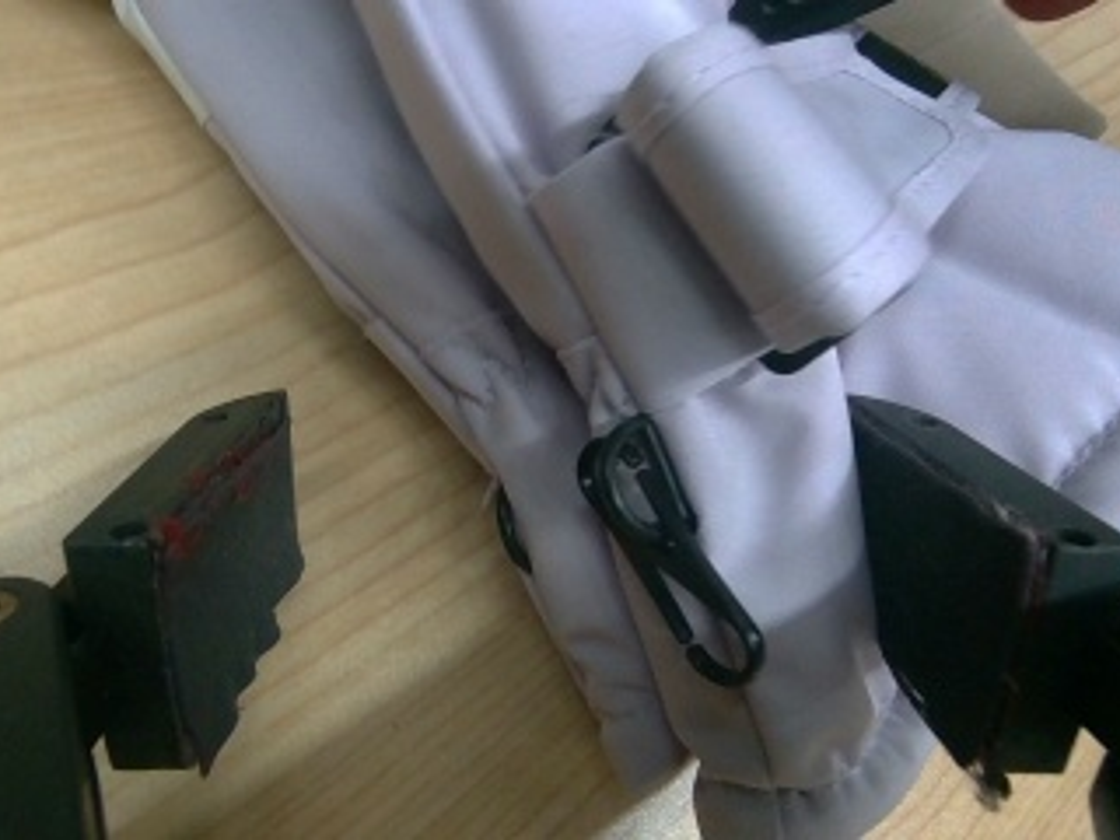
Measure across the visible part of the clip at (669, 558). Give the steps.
Actual size ≈ 3.0 cm
Edge pixels: (608, 436), (736, 688)
Size in the image = √((736 − 608)² + (688 − 436)²) = 283 px
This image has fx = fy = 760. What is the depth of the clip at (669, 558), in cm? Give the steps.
Depth = focal length × actual size ÷ size in the image = 760 × 3.0 ÷ 283 = 8.1 cm
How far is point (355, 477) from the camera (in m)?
0.11
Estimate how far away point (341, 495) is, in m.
0.11
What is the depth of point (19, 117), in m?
0.12
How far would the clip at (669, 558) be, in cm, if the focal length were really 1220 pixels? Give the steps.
Depth = focal length × actual size ÷ size in the image = 1220 × 3.0 ÷ 283 = 12.9 cm
